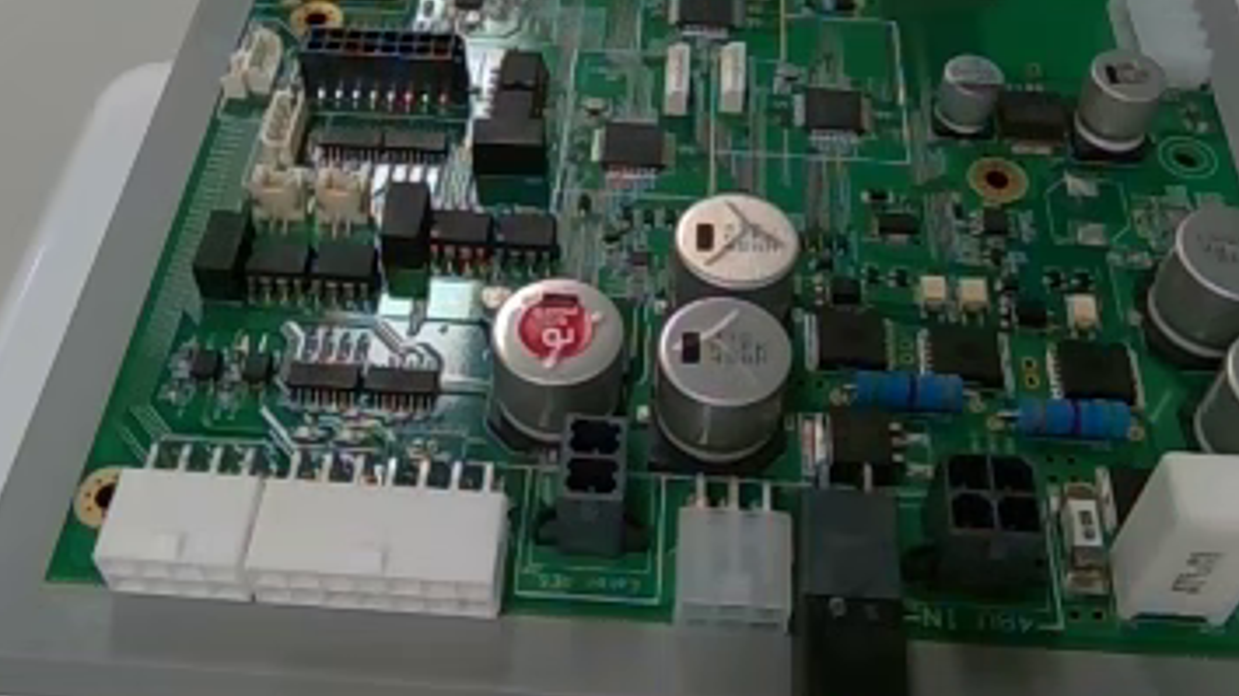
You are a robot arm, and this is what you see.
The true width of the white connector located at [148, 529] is 1.8 centimeters.
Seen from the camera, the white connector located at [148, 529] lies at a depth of 17.2 centimeters.
